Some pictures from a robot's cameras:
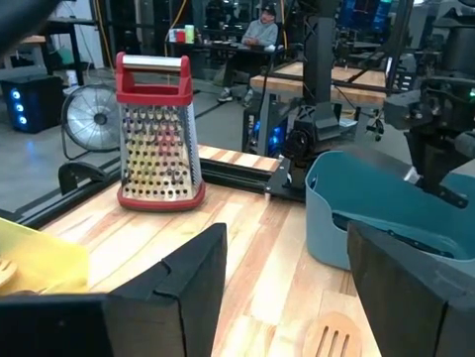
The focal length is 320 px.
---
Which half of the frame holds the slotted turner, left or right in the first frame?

right

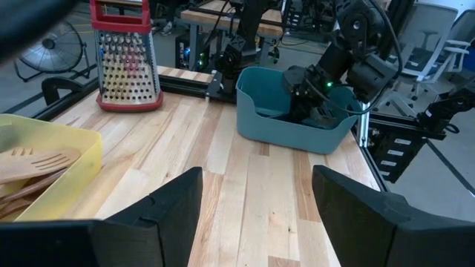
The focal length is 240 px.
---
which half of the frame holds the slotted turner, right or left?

left

